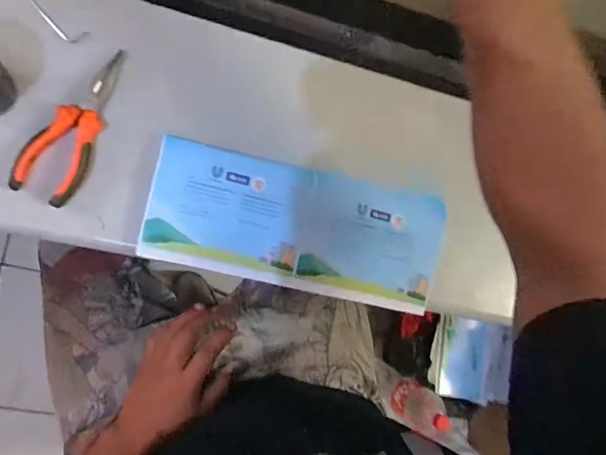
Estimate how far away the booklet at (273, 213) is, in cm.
45.9
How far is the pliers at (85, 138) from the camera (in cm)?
41.3
